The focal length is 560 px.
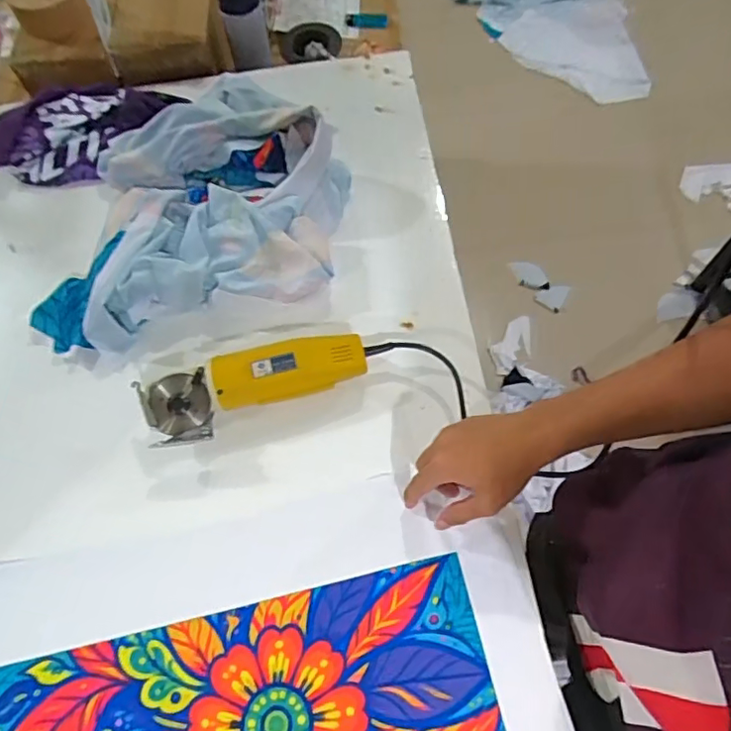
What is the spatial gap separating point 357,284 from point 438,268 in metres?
0.105

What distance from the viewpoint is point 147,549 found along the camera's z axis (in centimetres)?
59.0

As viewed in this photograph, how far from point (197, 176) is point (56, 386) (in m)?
0.336

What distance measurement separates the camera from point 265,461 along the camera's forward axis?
0.611 m

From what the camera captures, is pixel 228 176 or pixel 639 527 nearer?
pixel 639 527

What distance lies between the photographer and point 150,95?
2.770 ft

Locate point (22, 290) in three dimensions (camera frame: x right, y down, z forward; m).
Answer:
(-0.459, -0.100, 0.752)

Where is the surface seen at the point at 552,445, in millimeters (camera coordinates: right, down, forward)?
(157, 67, 473)

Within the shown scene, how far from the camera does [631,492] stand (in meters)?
0.484

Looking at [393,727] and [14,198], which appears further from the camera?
[14,198]

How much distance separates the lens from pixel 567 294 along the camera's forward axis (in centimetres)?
157.7

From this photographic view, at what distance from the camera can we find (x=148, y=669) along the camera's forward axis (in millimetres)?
532

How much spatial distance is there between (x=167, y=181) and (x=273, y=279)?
239 millimetres

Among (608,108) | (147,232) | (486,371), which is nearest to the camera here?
(147,232)

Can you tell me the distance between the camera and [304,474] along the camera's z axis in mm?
604

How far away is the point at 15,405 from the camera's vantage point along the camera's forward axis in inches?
26.56

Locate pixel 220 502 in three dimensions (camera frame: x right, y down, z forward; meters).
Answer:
(-0.155, 0.147, 0.601)

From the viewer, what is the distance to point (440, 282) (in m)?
0.699

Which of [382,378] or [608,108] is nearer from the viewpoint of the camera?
[382,378]

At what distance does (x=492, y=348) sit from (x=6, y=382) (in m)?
1.140

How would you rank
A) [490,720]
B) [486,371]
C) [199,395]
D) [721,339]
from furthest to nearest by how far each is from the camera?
1. [486,371]
2. [199,395]
3. [490,720]
4. [721,339]

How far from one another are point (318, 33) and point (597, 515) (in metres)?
0.900

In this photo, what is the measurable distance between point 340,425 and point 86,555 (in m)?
0.297
